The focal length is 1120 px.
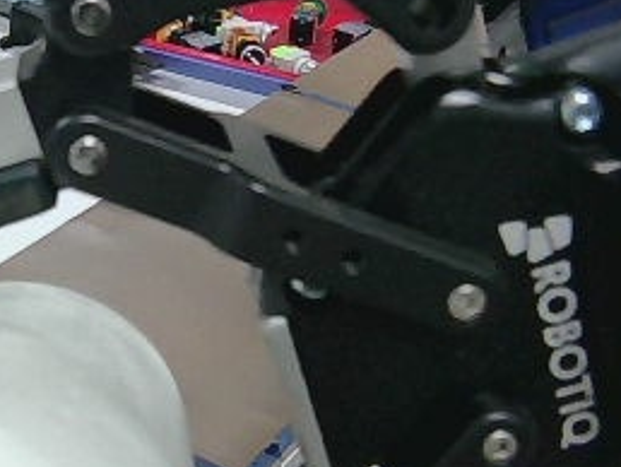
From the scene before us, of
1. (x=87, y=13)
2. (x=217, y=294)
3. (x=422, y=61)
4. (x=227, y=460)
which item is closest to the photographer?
(x=87, y=13)

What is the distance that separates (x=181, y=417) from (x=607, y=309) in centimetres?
6.6

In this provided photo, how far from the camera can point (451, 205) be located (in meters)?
0.161

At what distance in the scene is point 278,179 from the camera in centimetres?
15.6

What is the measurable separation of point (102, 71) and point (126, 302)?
56.6cm

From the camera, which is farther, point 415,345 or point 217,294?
point 217,294

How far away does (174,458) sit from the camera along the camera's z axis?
0.511ft

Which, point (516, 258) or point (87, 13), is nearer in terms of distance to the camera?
point (87, 13)

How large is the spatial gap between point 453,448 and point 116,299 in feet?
1.806

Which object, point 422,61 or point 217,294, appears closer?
point 422,61

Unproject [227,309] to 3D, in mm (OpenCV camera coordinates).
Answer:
(-52, 48, 706)

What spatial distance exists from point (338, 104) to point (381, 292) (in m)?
0.859

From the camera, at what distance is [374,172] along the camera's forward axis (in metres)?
0.160

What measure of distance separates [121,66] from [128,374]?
4.8 centimetres

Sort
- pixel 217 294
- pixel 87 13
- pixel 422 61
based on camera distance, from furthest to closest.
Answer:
pixel 217 294 → pixel 422 61 → pixel 87 13

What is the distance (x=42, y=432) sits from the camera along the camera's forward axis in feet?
0.426

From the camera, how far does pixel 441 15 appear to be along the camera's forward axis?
0.505 ft

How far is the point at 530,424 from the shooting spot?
6.81 inches

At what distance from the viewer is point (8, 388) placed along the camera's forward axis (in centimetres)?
13.8

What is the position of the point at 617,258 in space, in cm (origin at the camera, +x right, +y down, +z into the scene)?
(4.2, 0.4, 16.3)

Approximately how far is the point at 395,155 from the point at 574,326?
38 millimetres

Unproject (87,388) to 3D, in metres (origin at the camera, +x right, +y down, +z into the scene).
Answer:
(-0.030, 0.021, 0.150)

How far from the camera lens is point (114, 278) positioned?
0.722m
